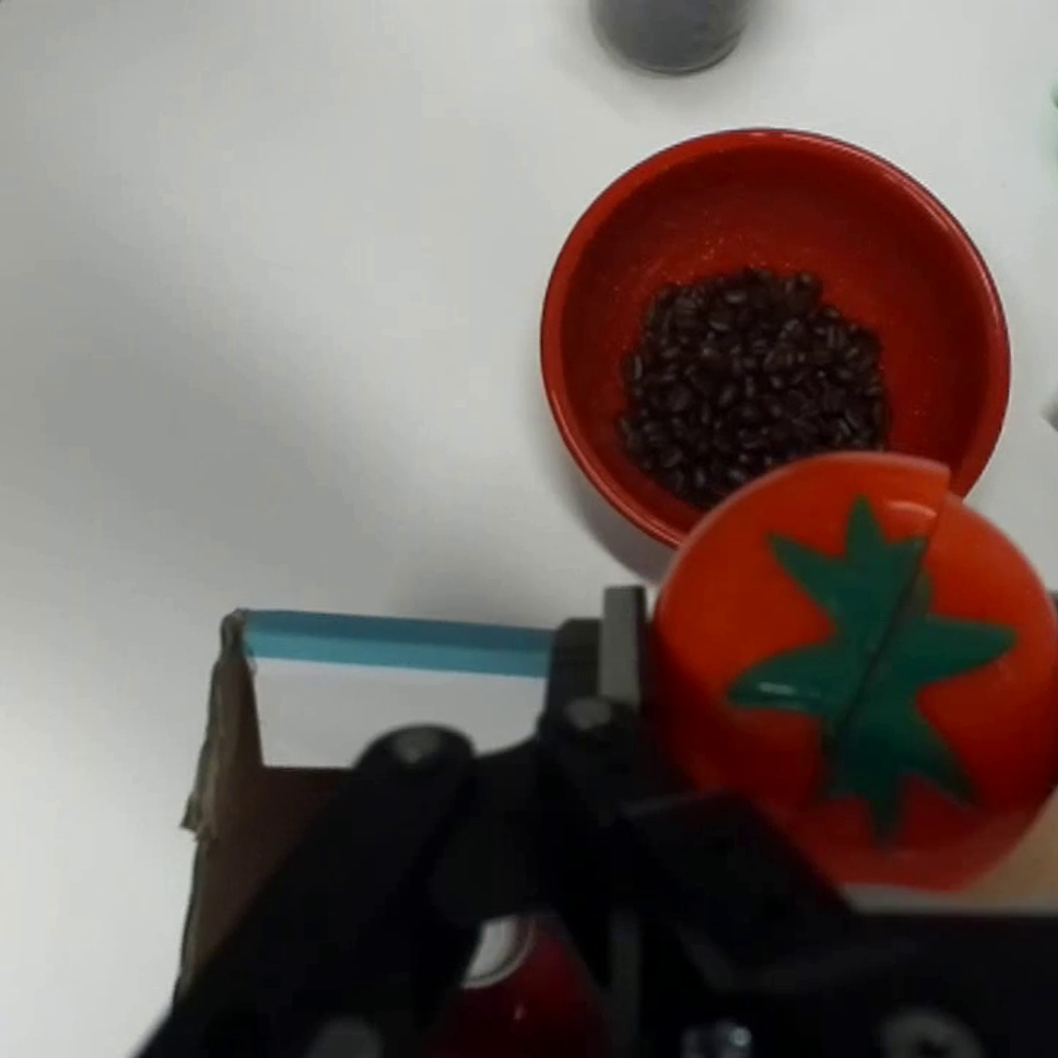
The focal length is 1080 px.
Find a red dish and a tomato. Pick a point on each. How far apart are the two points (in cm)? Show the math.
Red dish: pixel (773, 200), depth ~ 40.6 cm
Tomato: pixel (858, 641), depth ~ 14.1 cm
Offset across the image ~ 14.1 cm
Depth offset = 40.6 - 14.1 = 26.5 cm
Straight-line distance = sqrt(offset across the image**2 + depth offset**2) = sqrt(14.1**2 + 26.5**2) = 30.0 cm
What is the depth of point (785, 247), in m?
0.421
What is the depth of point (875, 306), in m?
0.421
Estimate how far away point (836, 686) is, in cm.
13.9
